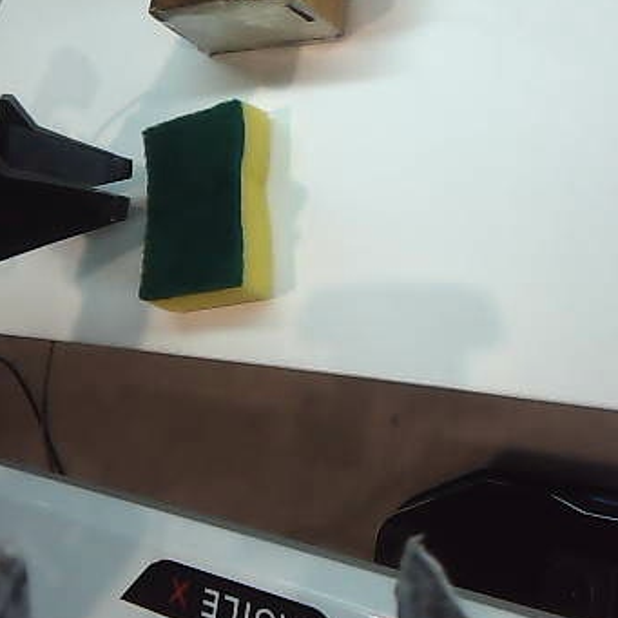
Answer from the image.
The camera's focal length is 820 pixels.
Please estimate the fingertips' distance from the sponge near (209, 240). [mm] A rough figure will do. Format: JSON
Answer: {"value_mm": 336}
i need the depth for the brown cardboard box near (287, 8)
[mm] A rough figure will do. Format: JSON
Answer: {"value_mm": 415}
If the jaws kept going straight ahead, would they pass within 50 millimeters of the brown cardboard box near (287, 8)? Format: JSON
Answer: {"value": true}
